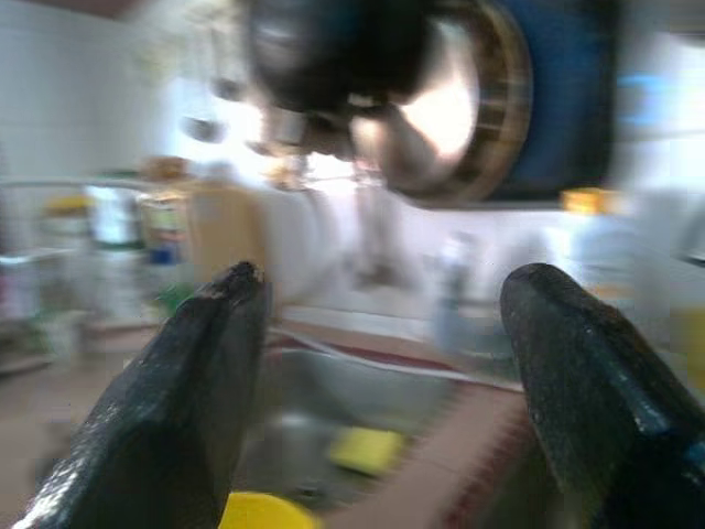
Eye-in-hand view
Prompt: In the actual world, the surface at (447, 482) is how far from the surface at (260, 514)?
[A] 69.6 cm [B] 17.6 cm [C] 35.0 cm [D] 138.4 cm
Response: [B]

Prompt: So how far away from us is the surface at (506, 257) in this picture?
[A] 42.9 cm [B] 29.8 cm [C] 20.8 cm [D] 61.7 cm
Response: [D]

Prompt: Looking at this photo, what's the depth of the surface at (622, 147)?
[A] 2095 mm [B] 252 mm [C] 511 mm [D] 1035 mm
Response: [C]

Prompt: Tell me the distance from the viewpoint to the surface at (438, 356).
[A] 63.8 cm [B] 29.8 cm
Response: [A]

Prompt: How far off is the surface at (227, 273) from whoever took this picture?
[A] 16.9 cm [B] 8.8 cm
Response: [B]

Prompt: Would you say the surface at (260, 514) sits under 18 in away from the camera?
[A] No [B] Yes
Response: [B]

